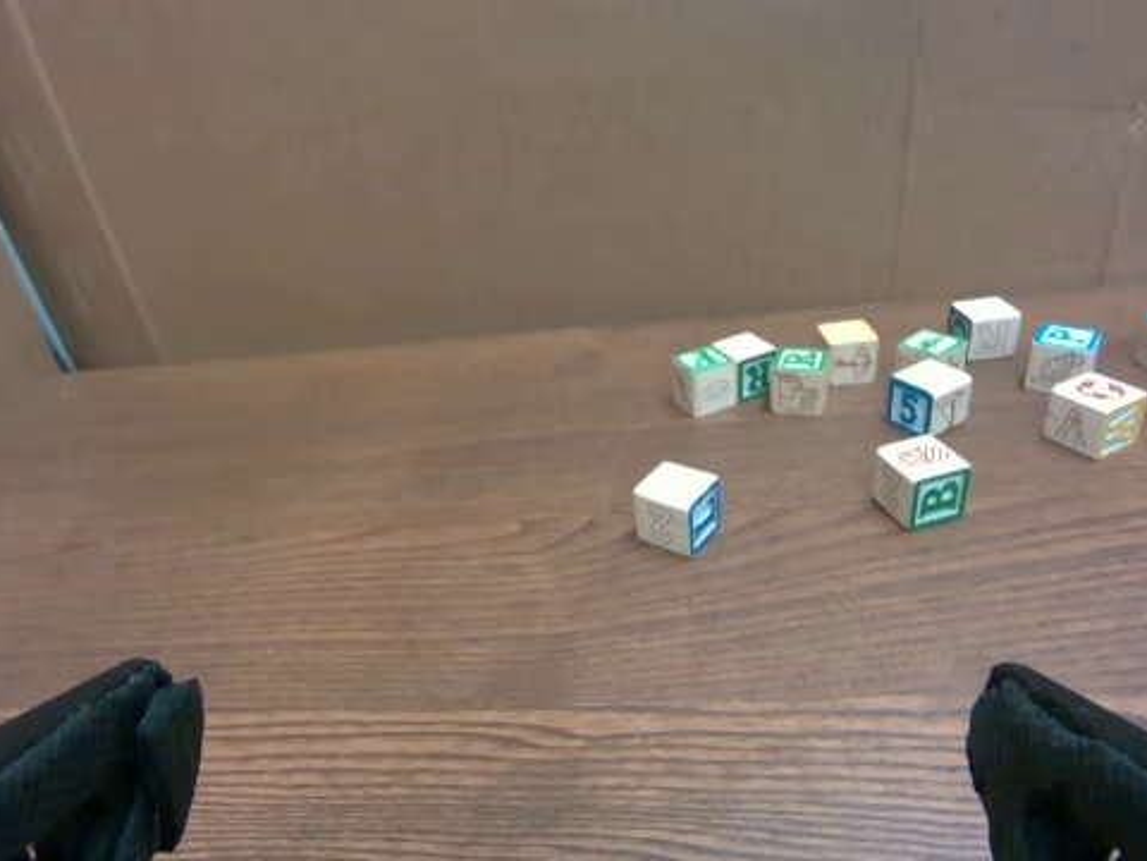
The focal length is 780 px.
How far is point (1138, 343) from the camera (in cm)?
46.6
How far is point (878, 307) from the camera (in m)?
0.595
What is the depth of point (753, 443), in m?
0.448
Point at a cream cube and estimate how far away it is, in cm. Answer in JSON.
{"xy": [1098, 407], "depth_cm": 38.2}
